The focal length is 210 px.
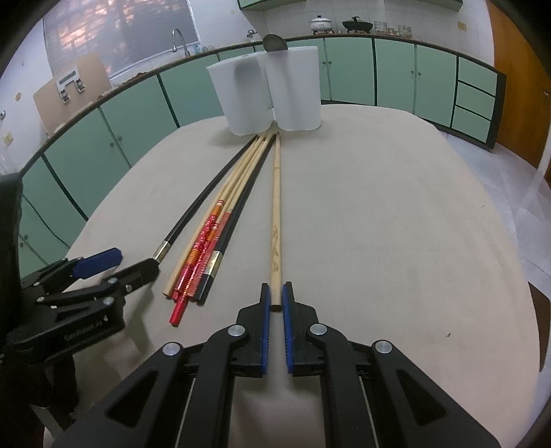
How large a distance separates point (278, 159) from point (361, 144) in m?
0.10

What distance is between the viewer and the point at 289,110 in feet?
0.82

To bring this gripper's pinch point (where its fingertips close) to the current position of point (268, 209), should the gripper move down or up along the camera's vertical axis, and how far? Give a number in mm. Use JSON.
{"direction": "up", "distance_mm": 58}

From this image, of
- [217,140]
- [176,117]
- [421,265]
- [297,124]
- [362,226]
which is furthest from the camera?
[176,117]

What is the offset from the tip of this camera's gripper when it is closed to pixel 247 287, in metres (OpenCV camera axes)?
(-0.020, -0.003, 0.004)

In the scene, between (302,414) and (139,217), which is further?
(139,217)

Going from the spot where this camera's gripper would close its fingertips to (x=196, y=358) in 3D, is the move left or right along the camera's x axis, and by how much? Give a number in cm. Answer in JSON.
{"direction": "left", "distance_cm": 3.1}

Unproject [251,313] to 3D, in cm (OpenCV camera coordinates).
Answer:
(-1.1, 3.7, 9.4)

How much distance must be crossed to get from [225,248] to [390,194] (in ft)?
0.48

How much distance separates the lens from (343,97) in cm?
167.4

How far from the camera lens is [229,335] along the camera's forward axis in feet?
0.24

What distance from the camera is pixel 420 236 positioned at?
0.427ft

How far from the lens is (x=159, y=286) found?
145 millimetres

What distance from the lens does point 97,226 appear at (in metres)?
0.23

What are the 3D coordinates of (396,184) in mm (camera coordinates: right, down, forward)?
(113, -47, 170)

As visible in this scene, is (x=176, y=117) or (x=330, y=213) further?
(x=176, y=117)

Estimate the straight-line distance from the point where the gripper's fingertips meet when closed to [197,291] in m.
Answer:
0.05

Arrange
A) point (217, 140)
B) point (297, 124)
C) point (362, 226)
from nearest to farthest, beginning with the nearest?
point (362, 226) → point (297, 124) → point (217, 140)

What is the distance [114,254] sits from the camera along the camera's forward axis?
16.6 centimetres

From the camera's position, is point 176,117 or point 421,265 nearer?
point 421,265

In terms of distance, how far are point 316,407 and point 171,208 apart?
219mm

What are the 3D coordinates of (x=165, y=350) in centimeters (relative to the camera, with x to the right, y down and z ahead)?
(-4.1, 4.3, 6.2)

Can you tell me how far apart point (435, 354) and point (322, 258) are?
0.319 ft

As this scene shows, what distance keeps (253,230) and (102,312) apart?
122 millimetres

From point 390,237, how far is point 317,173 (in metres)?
0.10

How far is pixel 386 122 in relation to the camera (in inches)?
10.43

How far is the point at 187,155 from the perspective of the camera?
0.29 meters
